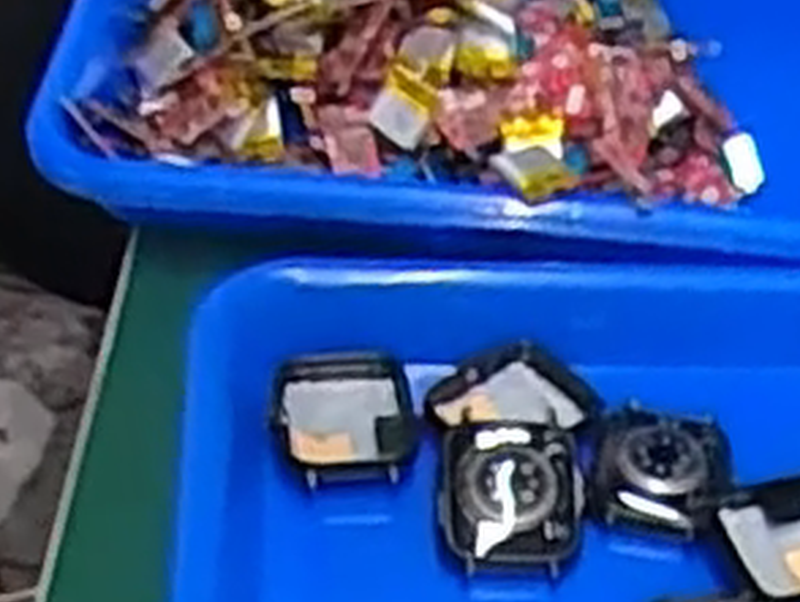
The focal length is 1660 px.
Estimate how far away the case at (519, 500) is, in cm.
44.1
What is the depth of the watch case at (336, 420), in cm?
46.1
